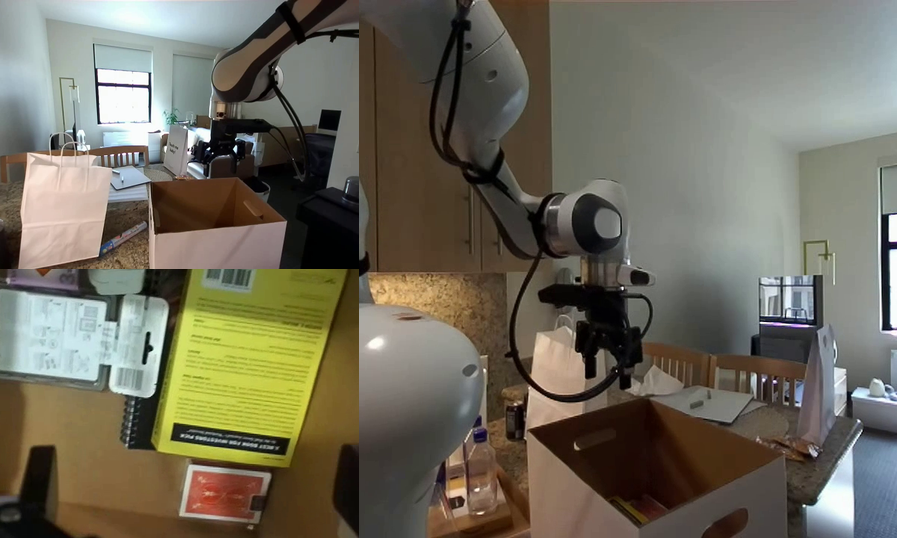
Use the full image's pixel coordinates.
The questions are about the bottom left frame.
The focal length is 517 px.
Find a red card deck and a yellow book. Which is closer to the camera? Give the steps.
Red card deck: pixel (225, 495), depth ~ 57.5 cm
Yellow book: pixel (249, 353), depth ~ 49.5 cm
Depths: 49.5 < 57.5
Closer: yellow book
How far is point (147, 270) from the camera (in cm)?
49.4
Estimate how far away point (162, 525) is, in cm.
57.8
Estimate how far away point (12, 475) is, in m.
0.582
